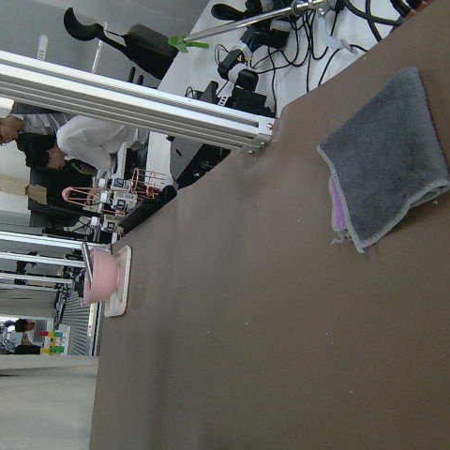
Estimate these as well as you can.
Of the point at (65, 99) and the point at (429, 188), the point at (65, 99) is higher.
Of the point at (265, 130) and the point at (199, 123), the point at (199, 123) is higher.
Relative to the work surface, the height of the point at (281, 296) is zero centimetres.
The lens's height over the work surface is twenty-nine centimetres.
